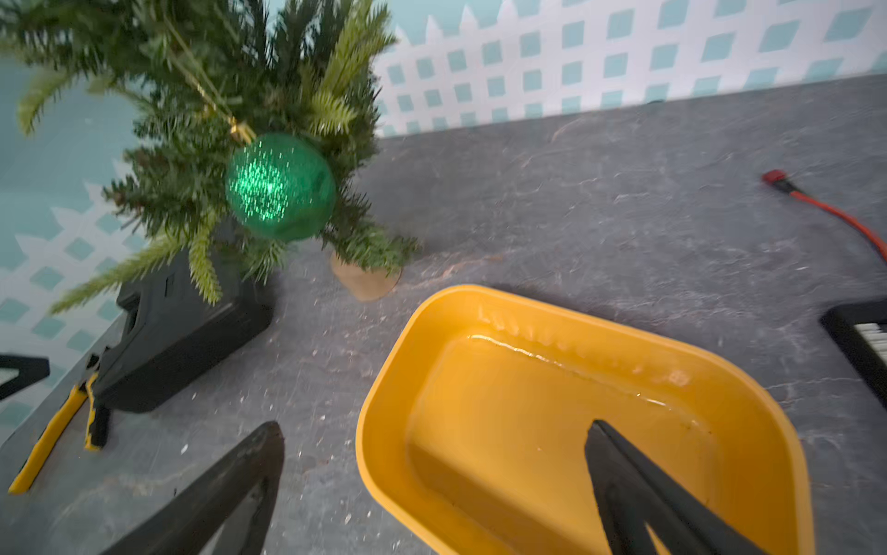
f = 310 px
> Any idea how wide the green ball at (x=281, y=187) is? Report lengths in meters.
0.059
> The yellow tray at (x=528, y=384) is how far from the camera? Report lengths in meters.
0.274
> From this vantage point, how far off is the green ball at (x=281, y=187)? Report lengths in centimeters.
16.8
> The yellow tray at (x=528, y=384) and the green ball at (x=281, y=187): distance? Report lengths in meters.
0.239
